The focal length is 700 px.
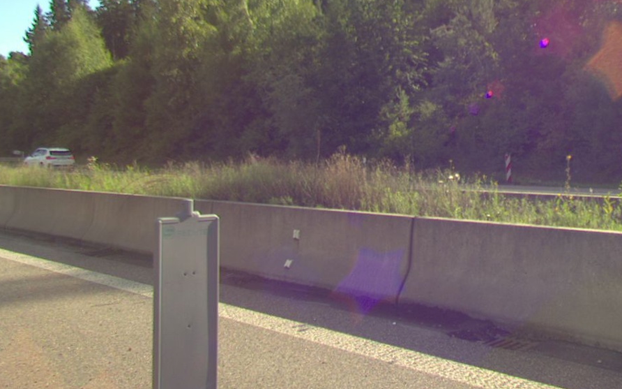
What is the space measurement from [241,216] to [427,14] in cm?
4522

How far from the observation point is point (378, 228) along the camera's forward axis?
23.0 ft

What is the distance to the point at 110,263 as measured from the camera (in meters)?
10.9

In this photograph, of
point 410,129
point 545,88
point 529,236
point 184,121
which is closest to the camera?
point 529,236

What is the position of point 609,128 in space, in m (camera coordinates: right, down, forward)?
(11.73, -2.47, 26.00)

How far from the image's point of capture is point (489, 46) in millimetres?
31034

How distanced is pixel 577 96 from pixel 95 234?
2032cm

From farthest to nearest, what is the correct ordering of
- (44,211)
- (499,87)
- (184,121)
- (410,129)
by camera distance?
(184,121) > (410,129) > (499,87) > (44,211)

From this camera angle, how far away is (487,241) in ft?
19.5

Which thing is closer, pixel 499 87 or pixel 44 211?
pixel 44 211

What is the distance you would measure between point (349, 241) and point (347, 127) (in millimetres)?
32204

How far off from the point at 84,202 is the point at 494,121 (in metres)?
22.7

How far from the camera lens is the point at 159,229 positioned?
406 inches

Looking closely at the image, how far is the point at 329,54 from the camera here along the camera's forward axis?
39560mm

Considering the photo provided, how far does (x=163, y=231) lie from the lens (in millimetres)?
10225

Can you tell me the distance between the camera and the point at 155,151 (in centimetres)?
5440

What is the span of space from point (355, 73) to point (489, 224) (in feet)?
114

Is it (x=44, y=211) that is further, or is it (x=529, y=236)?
(x=44, y=211)

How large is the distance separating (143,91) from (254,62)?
1511 cm

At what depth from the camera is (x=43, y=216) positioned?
1360 cm

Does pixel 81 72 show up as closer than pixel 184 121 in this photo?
No

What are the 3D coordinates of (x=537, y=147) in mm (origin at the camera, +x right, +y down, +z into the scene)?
(10381, -2049, 30832)

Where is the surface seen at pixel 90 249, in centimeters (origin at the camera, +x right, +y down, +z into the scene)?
(-338, 81, 1168)
